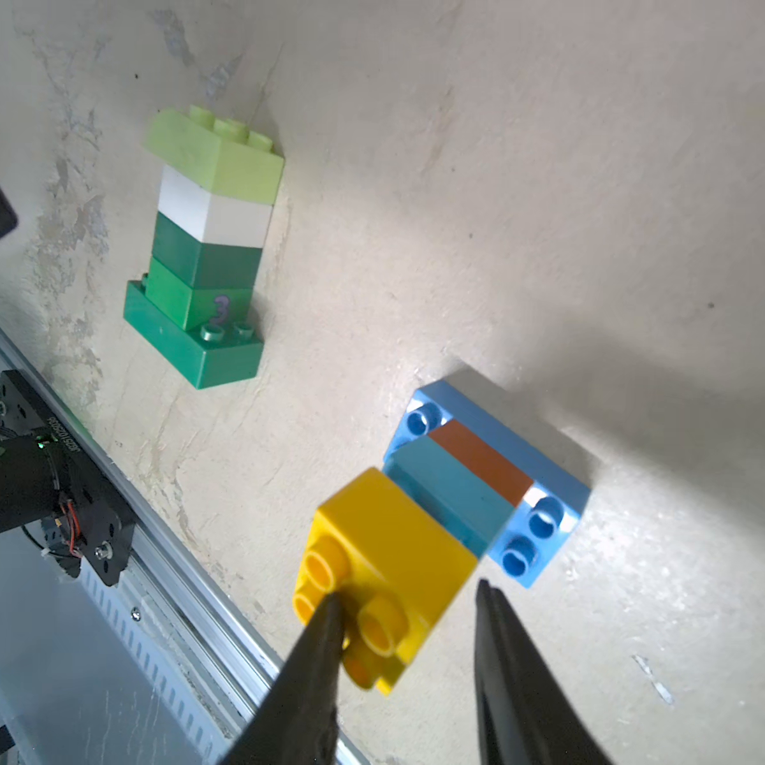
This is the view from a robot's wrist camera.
the yellow brick distance from lens (cm) = 8.5
vertical error from the tool axis to the yellow brick, wrist view (cm) = up 2.1
